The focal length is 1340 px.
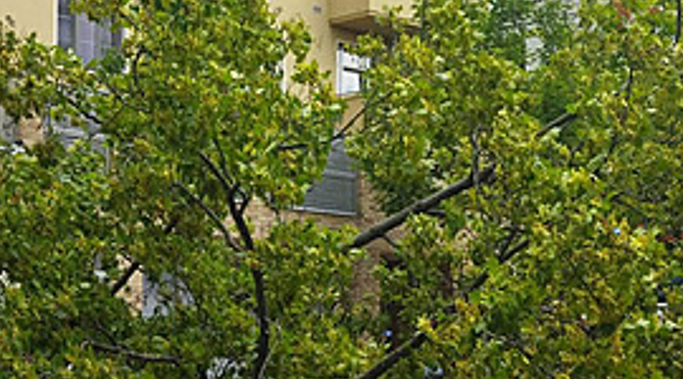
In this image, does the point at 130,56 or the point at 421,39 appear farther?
the point at 421,39

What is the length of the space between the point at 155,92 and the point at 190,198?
61 centimetres

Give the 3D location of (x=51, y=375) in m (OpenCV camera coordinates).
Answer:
(-1.51, 0.97, 6.94)

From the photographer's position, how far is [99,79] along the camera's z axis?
7.76m

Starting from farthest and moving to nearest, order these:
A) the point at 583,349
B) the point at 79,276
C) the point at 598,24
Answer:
the point at 598,24, the point at 79,276, the point at 583,349

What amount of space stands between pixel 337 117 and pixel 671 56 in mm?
2354

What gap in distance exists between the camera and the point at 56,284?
24.8 ft

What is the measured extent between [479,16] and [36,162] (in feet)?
12.0

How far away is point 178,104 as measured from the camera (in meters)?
6.99

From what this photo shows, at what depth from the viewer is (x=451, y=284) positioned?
312 inches

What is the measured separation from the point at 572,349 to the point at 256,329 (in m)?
1.88

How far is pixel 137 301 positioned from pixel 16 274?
1407 millimetres

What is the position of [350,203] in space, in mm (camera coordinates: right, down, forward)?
(164, 261, 24928)

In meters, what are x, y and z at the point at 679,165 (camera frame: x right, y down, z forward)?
(2.03, -0.14, 8.06)

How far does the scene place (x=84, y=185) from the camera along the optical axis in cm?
776

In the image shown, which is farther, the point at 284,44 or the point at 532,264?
the point at 284,44

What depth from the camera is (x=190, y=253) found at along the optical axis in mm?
7390

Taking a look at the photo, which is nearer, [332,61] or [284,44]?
[284,44]

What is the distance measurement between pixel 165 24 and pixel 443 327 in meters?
2.23

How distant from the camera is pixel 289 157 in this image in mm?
7161

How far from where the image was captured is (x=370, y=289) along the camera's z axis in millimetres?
9308

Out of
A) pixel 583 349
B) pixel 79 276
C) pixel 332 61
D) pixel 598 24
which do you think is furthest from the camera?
pixel 332 61

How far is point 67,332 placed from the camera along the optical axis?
282 inches
